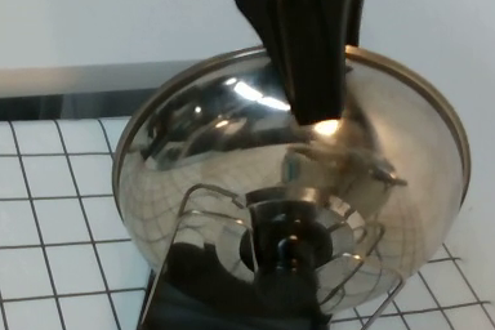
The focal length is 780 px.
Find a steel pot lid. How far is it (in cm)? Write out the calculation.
Pixel: (380, 174)
Endpoints: (128, 125), (458, 209)
Span in the image = sqrt((458 - 128)**2 + (209 - 125)**2) = 341 px
Actual span ~ 19.1 cm
Depth = focal length * actual span / span in the image = 780 * 19.1 / 341 = 43.7 cm
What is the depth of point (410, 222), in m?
0.430
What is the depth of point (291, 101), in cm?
38.5
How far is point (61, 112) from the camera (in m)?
0.811
